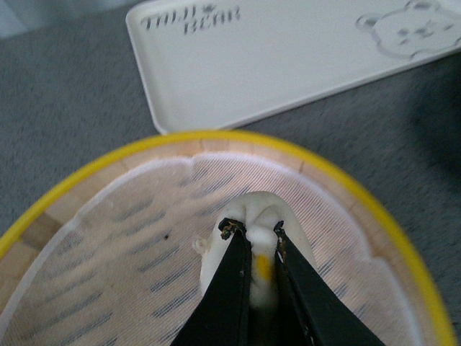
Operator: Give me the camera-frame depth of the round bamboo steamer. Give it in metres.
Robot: 0.155 metres
